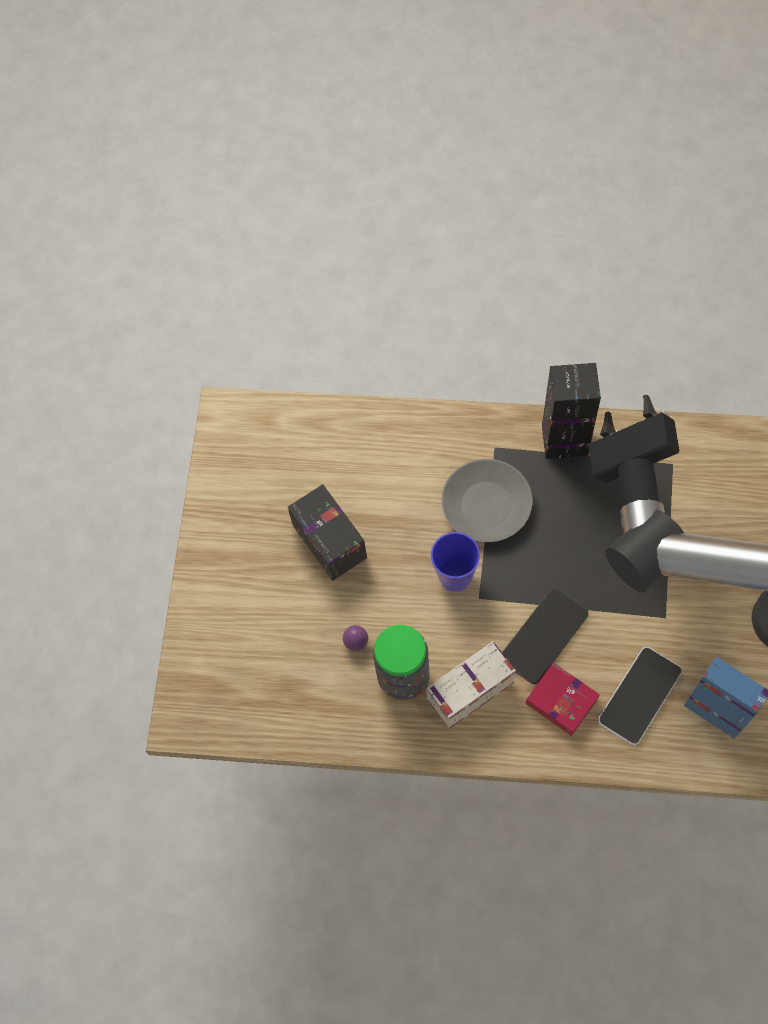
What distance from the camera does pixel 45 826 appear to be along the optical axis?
2925mm

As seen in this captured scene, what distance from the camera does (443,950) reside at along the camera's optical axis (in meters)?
2.783

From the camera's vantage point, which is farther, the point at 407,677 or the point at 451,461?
the point at 451,461

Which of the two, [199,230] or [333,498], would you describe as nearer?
[333,498]

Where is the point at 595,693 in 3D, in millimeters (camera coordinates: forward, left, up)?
(2094, -338, -290)

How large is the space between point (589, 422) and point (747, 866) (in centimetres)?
120.6

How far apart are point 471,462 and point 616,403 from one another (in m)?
1.097

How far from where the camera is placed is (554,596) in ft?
7.161

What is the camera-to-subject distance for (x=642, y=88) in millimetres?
3628

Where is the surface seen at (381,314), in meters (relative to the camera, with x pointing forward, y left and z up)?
(3.391, 0.006, 0.511)

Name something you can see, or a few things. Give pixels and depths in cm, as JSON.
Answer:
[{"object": "phone", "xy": [640, 696], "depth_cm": 211.1}]

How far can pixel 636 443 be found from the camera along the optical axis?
6.703 feet

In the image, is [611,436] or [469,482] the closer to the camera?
[611,436]

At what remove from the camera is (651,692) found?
2113mm

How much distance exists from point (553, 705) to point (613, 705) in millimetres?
100

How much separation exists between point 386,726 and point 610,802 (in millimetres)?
957

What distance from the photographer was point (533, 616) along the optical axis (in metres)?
2.171

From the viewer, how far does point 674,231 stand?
11.301ft
